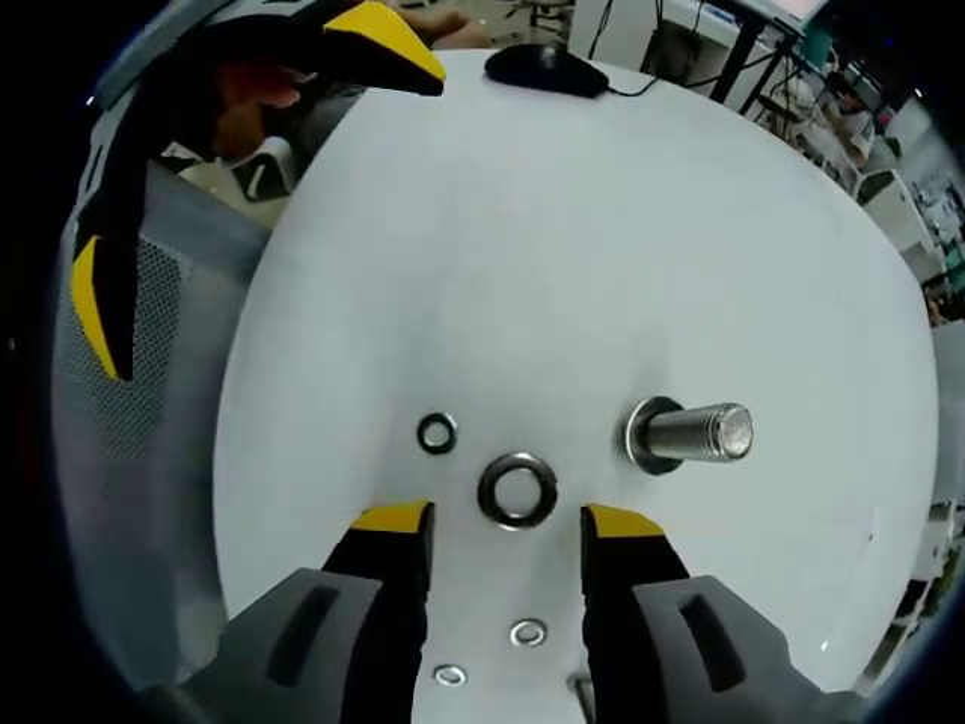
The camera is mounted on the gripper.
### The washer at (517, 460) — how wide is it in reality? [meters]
0.035

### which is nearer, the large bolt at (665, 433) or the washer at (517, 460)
large bolt

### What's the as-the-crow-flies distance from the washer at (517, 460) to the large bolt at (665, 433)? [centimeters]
6.5

